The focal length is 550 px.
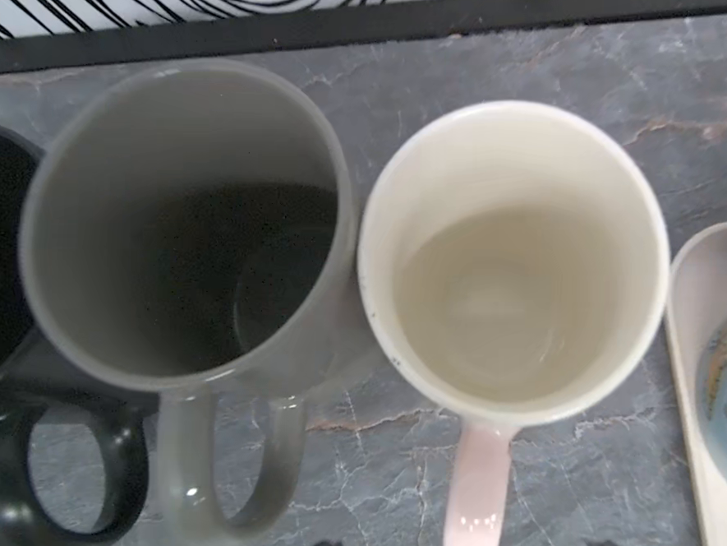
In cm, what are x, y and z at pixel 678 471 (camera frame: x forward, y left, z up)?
(20.5, -12.7, -7.5)

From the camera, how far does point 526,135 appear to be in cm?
14.9

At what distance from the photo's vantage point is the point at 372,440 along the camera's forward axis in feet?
0.771

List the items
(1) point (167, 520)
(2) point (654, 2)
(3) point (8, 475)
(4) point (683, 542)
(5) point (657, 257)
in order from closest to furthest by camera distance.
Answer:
1. (5) point (657, 257)
2. (1) point (167, 520)
3. (3) point (8, 475)
4. (4) point (683, 542)
5. (2) point (654, 2)

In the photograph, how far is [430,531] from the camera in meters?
0.222

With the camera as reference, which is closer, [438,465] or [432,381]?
[432,381]

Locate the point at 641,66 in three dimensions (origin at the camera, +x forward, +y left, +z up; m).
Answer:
(0.248, -0.137, 0.095)

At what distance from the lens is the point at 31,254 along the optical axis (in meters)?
0.150

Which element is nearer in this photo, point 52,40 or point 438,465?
point 438,465

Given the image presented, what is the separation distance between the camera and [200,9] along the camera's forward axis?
325 millimetres

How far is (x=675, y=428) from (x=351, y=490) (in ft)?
0.443

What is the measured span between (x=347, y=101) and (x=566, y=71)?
109 mm

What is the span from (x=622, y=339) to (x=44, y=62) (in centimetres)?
32.9

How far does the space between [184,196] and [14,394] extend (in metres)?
0.067

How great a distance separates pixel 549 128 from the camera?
0.475 ft

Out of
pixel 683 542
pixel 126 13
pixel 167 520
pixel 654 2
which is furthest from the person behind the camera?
pixel 126 13

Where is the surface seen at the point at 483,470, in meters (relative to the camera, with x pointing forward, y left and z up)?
(0.140, -0.032, -0.047)

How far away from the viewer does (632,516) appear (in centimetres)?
20.6

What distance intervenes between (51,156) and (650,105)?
23.7cm

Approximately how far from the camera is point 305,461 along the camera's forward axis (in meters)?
0.239

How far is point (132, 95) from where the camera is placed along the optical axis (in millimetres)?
157

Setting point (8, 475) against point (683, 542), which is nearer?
point (8, 475)

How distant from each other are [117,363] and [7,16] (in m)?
0.278
